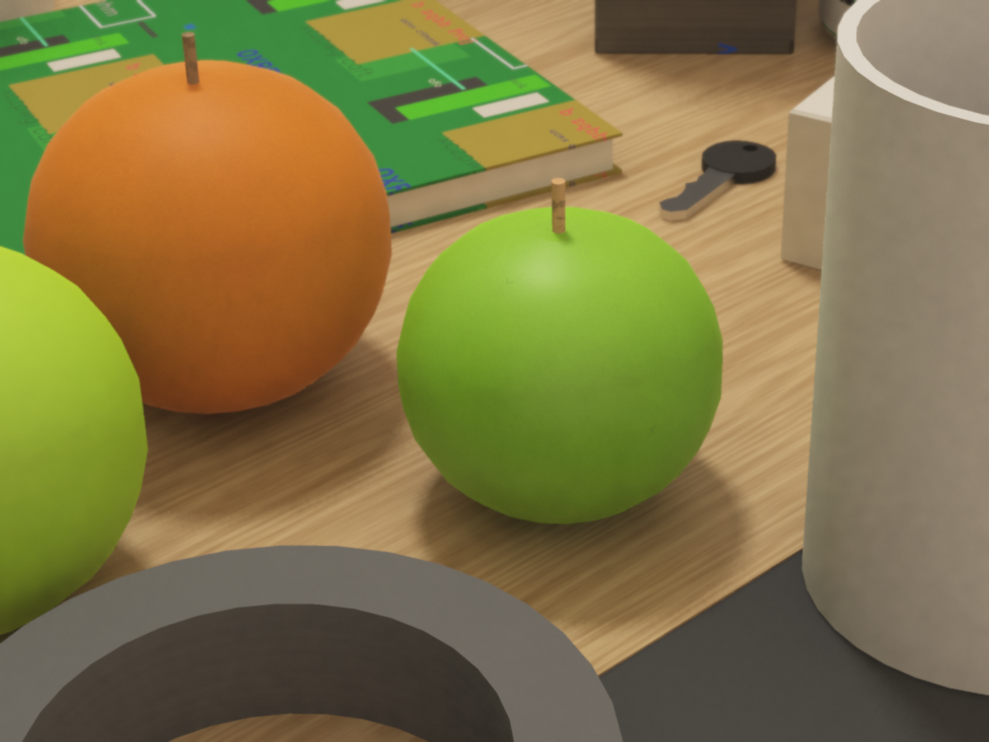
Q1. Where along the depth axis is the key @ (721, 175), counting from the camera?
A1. 20.6 inches

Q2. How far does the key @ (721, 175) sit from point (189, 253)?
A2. 6.9 inches

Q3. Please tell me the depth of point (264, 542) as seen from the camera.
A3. 15.7 inches

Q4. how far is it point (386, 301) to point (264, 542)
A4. 3.8 inches

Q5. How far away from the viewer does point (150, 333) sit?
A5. 15.8 inches

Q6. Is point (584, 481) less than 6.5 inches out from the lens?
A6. nope

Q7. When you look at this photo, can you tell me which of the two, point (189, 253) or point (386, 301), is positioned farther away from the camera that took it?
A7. point (386, 301)

